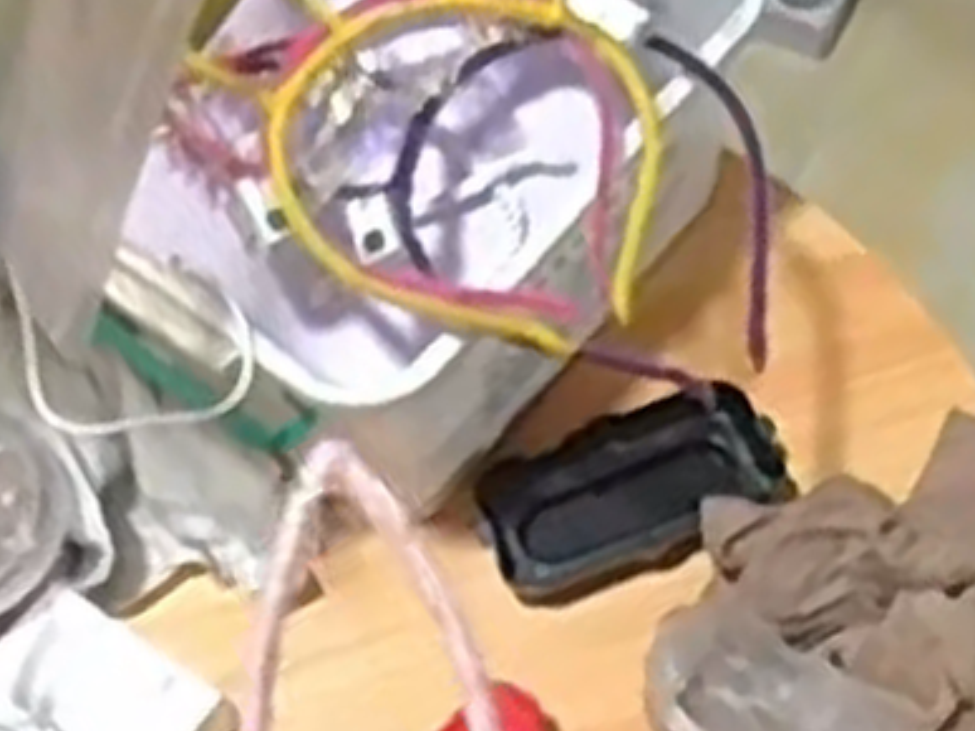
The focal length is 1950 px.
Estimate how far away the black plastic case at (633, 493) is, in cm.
71.4
